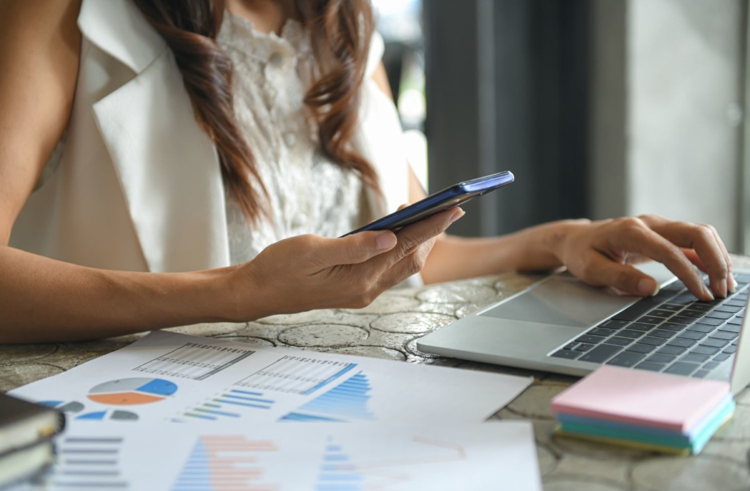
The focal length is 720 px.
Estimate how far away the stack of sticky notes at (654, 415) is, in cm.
47.8
